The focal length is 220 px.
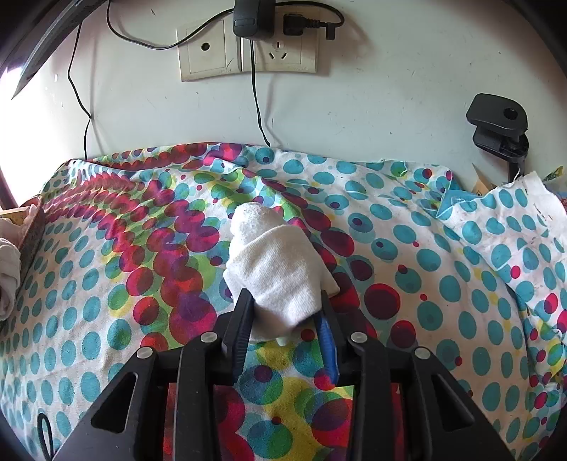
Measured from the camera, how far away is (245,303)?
0.329 ft

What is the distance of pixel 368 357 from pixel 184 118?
0.328 metres

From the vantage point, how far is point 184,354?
2.54 inches

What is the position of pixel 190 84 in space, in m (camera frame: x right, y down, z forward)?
(-0.120, -0.204, 0.211)

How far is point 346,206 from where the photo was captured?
0.675ft

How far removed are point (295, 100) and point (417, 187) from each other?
0.189 metres

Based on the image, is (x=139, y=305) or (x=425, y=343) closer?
(x=425, y=343)

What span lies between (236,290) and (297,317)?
1.46 inches

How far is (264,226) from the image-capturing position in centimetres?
12.0

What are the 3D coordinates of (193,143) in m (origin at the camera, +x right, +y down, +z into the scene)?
(-0.128, -0.141, 0.274)

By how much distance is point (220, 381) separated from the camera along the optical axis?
65 mm

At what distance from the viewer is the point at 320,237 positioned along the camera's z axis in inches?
7.00

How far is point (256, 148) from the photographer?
0.855 ft

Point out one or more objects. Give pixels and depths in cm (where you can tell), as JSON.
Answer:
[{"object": "black clamp mount", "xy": [496, 128]}, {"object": "cloth", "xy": [425, 266], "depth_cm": 15.7}]

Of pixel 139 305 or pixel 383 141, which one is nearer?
pixel 139 305

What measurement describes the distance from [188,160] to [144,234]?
5.70 inches

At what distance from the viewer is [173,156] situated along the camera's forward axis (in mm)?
278
